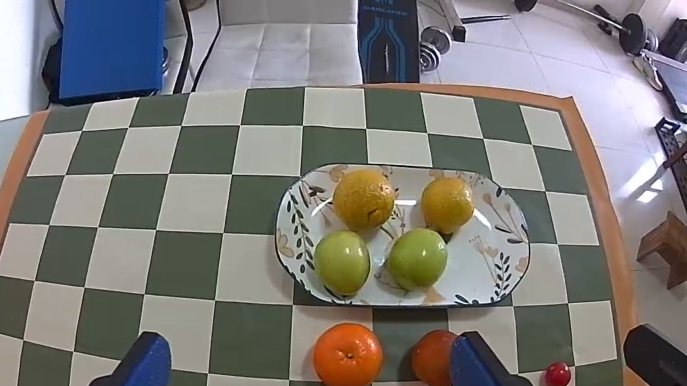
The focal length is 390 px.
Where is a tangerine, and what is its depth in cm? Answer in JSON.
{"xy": [349, 353], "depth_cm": 32.3}
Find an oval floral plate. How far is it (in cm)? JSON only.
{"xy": [488, 255], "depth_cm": 40.3}
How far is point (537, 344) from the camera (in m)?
0.365
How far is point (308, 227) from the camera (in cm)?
41.7
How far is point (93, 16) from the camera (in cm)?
80.0
